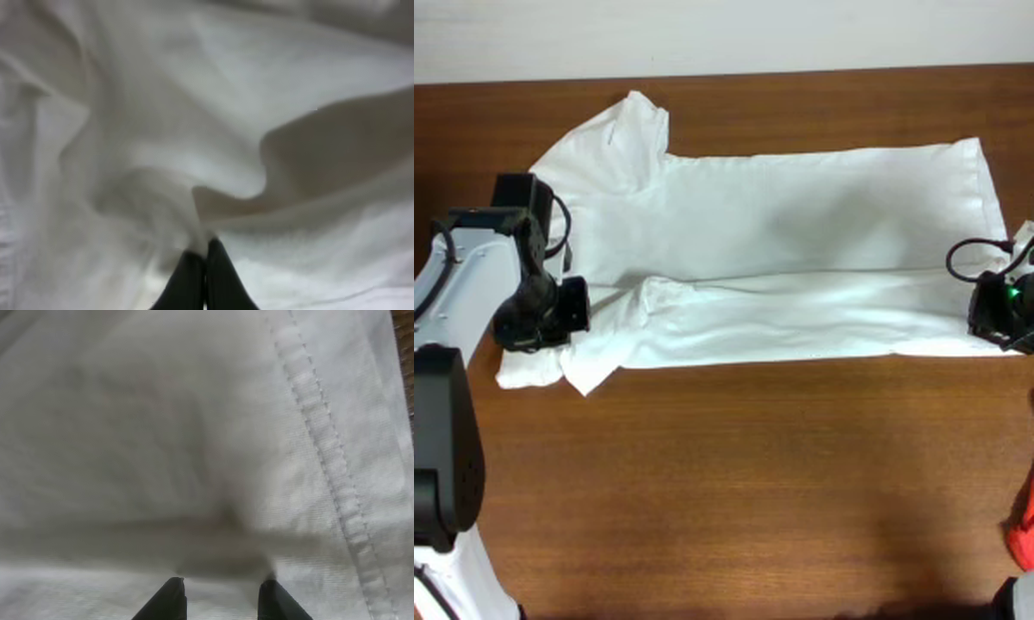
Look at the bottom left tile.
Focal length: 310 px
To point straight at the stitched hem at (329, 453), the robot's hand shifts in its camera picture up.
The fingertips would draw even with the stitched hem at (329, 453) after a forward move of 1 centimeter.
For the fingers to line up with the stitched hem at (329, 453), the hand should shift 3 centimeters to the right.
